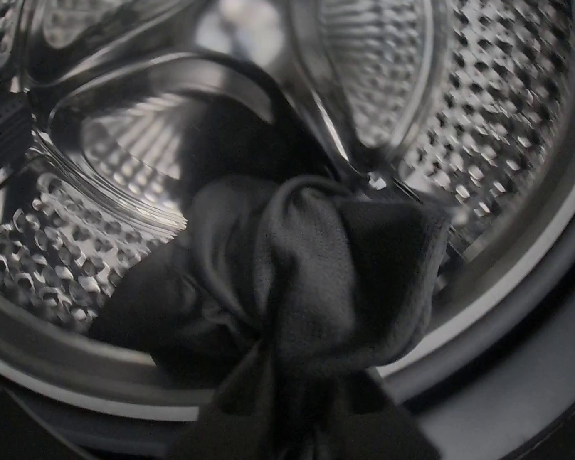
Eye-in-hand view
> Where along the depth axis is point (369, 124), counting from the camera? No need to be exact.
26 cm
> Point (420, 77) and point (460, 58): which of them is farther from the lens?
point (420, 77)
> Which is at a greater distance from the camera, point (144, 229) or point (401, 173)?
point (401, 173)
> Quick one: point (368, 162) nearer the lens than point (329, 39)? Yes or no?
no
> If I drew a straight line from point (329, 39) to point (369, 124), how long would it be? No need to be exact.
13 cm
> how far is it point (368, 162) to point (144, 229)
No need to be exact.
31 cm
